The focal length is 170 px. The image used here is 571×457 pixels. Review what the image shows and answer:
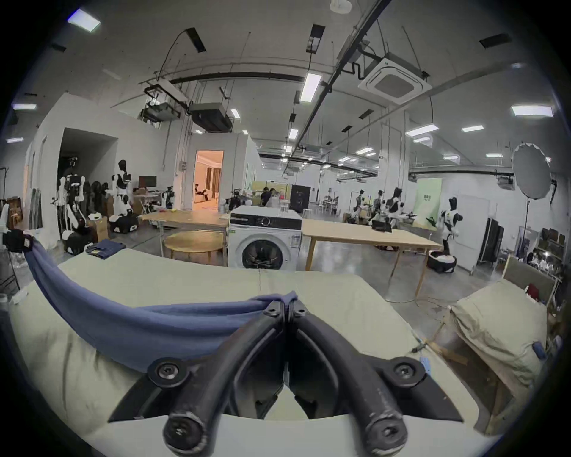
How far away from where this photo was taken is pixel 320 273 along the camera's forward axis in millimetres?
1020

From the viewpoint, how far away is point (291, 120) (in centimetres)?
774.1

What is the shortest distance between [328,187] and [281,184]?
7.782 ft

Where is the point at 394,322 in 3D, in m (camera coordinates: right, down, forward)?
(0.475, 0.411, 0.564)

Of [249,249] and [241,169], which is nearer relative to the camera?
[249,249]

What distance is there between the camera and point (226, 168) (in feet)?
18.85

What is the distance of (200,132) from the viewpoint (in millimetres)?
5551

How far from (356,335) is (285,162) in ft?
27.30

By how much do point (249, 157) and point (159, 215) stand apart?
5.61m

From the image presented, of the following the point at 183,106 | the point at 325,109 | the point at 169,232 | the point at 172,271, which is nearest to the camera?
the point at 172,271

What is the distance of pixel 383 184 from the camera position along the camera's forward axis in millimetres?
5622

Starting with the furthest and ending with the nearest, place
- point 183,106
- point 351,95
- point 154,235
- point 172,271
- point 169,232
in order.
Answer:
1. point 351,95
2. point 183,106
3. point 169,232
4. point 154,235
5. point 172,271

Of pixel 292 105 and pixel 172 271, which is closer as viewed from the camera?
pixel 172 271

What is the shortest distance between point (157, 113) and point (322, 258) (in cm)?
630.5

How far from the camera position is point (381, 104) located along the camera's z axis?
15.926 ft

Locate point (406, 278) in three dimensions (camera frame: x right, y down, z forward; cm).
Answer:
(196.3, 81.3, 220.5)

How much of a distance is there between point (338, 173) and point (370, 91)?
5.76 meters

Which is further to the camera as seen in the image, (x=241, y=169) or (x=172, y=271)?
(x=241, y=169)

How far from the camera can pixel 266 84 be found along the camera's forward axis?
4906 mm

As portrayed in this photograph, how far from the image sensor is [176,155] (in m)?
4.75

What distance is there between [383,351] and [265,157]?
28.498ft

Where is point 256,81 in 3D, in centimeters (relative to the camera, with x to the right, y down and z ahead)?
(-106.5, -551.0, 468.5)

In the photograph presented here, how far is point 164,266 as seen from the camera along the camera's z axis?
2.680 feet
